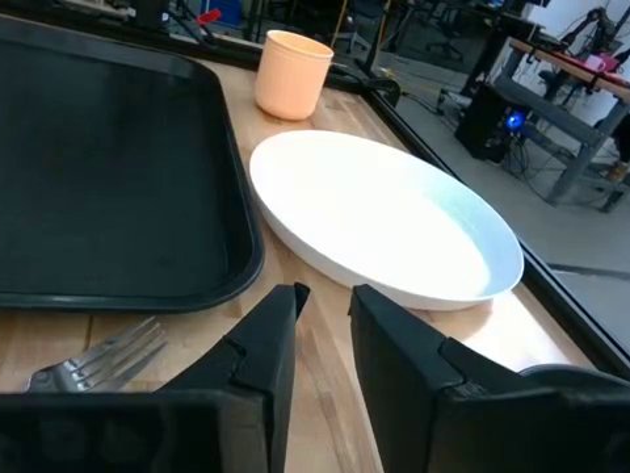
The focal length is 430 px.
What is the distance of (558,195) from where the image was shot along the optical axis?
3.362m

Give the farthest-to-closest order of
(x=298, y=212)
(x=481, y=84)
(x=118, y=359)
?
(x=481, y=84) > (x=298, y=212) > (x=118, y=359)

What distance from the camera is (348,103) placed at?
69.9 cm

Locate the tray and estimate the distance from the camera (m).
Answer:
(45, 171), 0.326 m

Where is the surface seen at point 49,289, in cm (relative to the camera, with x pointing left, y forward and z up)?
(16.0, 24.7, -3.2)

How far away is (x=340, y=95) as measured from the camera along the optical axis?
0.719 m

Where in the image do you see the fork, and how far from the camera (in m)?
(105, 358), 0.213 m

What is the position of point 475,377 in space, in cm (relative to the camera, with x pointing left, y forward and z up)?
(-2.4, 6.4, -2.1)

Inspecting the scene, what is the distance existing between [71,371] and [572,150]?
13.829ft

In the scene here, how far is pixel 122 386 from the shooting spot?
211 millimetres

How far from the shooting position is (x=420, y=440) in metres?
0.069

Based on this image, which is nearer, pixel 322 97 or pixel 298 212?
pixel 298 212

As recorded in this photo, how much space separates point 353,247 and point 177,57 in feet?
1.207

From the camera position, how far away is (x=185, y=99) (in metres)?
0.515

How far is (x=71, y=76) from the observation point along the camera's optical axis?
0.466 m

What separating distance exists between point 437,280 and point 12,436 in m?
0.371

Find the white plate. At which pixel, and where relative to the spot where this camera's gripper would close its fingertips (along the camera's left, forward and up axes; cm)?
(385, 225), offset (-6.4, 31.6, 3.0)

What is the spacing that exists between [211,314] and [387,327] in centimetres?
20.5

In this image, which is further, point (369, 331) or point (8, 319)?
point (8, 319)

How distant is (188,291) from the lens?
0.922 ft
